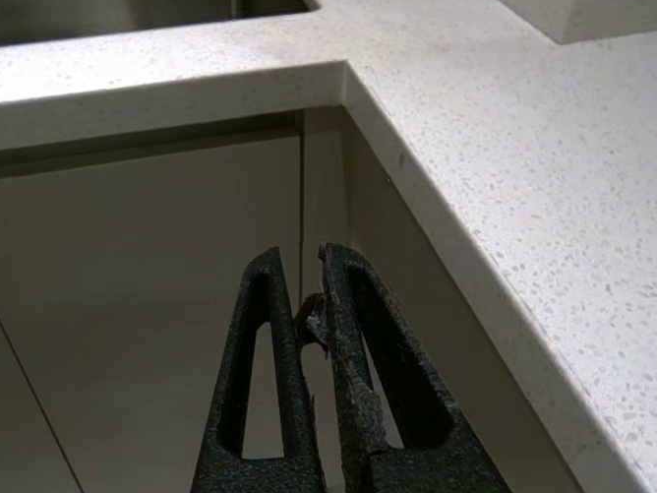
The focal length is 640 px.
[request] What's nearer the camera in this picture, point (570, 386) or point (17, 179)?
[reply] Point (570, 386).
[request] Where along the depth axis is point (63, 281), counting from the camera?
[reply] 60.3cm.
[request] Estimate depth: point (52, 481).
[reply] 81.4cm.
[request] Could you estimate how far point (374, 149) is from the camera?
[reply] 49.0cm.
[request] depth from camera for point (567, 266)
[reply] 34.8cm.
